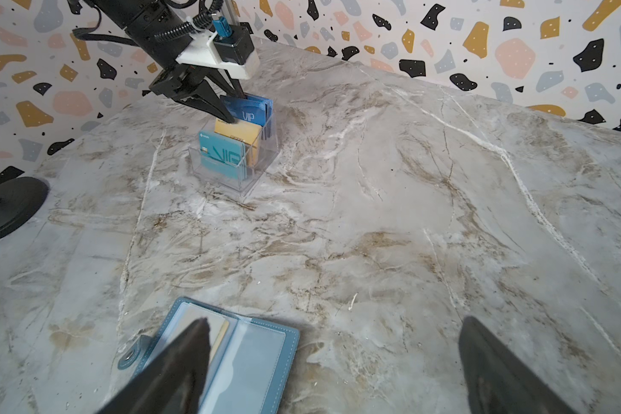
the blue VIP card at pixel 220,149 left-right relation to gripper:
left
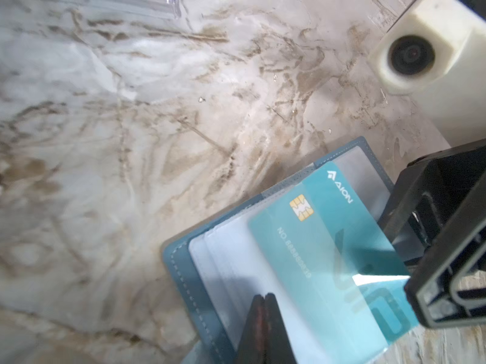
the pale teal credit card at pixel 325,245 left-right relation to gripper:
right
